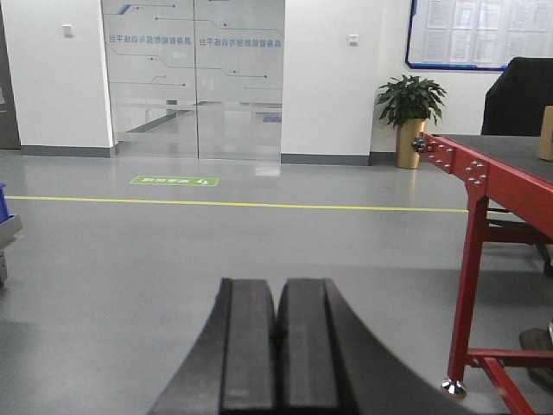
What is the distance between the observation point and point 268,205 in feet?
10.33

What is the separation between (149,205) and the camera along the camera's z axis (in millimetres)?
3112

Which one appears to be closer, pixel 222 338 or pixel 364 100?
pixel 222 338

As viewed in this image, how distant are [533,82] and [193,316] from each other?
212.4cm

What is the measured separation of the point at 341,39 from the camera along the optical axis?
4205mm

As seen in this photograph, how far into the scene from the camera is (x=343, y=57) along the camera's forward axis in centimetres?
425.1

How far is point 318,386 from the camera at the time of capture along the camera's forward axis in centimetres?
7.4

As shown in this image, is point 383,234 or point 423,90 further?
point 423,90

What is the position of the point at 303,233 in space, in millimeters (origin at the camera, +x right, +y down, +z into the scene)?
(160, 239, 2650)

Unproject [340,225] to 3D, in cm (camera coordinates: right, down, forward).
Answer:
(40.6, 20.1, 279.2)

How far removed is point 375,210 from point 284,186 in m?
0.89

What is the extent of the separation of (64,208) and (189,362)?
10.726 feet

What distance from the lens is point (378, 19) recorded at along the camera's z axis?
4150 millimetres

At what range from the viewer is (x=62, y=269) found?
2.12 m

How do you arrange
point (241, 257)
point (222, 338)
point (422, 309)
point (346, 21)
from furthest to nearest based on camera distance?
point (346, 21) → point (241, 257) → point (422, 309) → point (222, 338)

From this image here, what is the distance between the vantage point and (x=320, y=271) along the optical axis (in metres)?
2.16

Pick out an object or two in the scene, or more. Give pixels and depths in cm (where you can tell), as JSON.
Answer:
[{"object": "tan cardboard box", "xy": [546, 133]}, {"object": "red-framed counter", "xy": [485, 172], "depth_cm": 119.0}]

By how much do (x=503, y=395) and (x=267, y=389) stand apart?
1.37m
